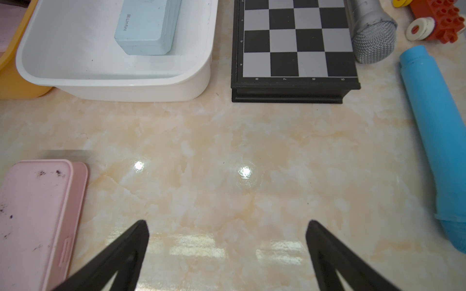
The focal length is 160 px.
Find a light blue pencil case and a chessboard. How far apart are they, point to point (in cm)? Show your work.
Light blue pencil case: pixel (144, 32), depth ≈ 21.8 cm
Chessboard: pixel (293, 58), depth ≈ 21.8 cm
Difference across the image ≈ 20.2 cm
Depth difference = 21.8 - 21.8 = 0.0 cm
Straight-line distance = sqrt(difference across the image^2 + depth difference^2) = sqrt(20.2^2 + 0.0^2) = 20.2 cm
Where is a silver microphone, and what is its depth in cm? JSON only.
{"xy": [372, 26], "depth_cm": 21.4}
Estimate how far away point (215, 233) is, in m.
0.202
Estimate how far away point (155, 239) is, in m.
0.205
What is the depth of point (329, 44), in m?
0.219
